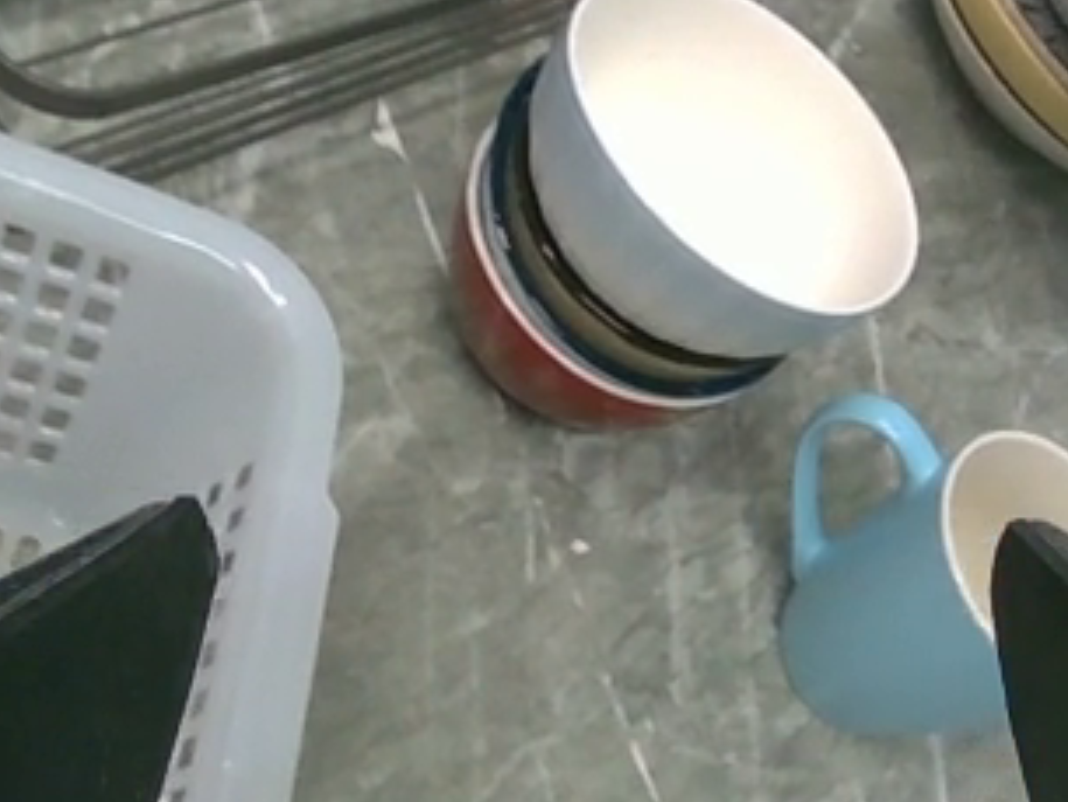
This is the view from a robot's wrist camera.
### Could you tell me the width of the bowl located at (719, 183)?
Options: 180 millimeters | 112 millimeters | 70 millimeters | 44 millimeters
112 millimeters

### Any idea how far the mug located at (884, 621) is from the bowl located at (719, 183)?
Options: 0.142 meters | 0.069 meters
0.142 meters

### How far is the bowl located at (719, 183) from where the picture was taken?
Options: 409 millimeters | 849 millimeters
409 millimeters

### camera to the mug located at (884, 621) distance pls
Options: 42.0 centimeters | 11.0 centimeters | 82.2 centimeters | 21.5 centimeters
42.0 centimeters

